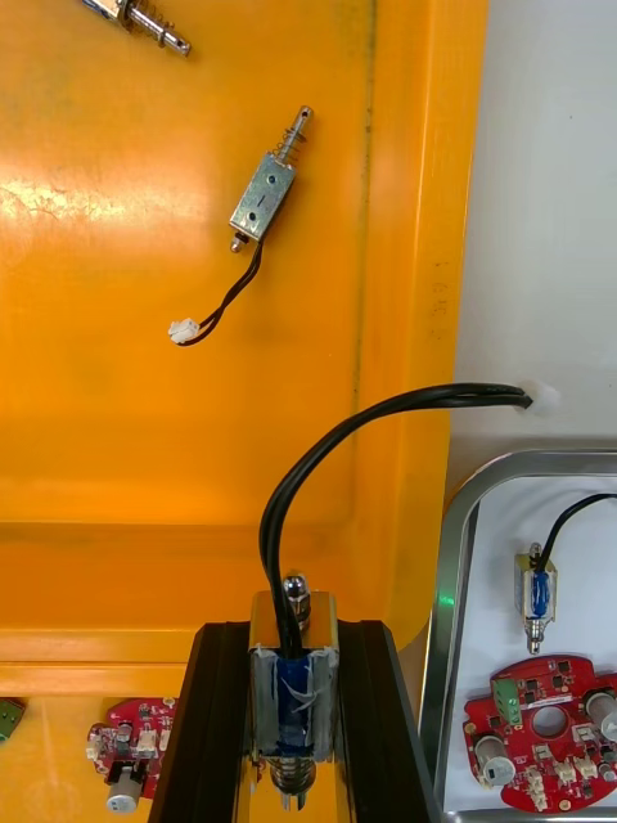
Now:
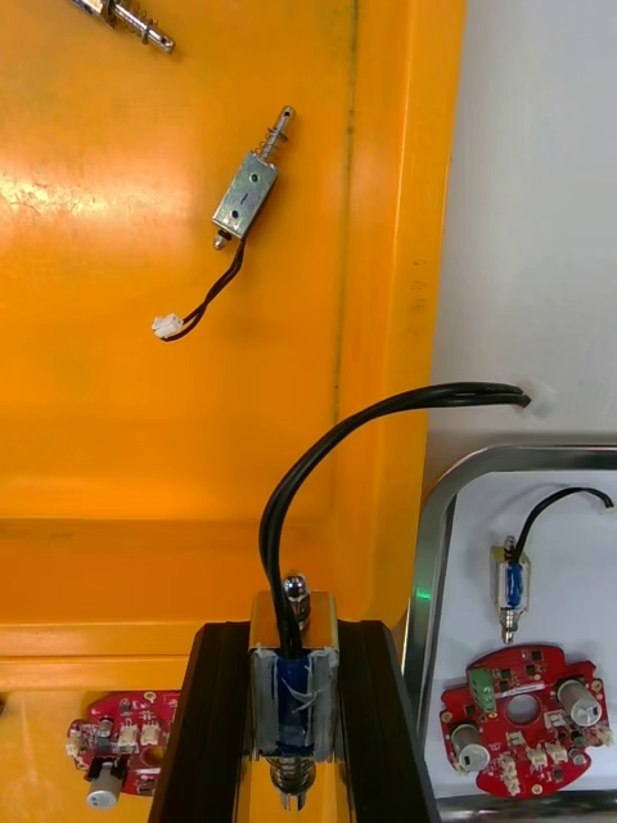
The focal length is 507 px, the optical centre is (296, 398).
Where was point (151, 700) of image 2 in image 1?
[169, 705]
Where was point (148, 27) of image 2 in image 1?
[164, 30]
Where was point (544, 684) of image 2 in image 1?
[572, 696]
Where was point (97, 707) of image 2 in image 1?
[116, 712]
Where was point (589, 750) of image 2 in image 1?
out of view
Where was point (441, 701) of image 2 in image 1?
[464, 712]
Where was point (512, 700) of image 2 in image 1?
[538, 712]
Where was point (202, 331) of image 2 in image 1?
[219, 335]
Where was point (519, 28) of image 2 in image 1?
[544, 20]
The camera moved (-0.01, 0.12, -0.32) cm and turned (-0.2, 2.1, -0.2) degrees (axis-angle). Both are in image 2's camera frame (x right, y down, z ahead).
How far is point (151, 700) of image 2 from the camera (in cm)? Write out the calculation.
Match in image 1: (169, 705)
Lens distortion: small
Corrected for the turn = (169, 705) rotated by (0.2, -2.1, 0.2) degrees = (148, 705)
Parallax in y = 705 - 700 = 5 px, too small to triangulate
Depth by eye ≈ 25.0 cm
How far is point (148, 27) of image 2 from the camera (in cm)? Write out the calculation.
Match in image 1: (164, 30)
Lens distortion: too large to triangulate
Depth by eye ≈ 17.9 cm
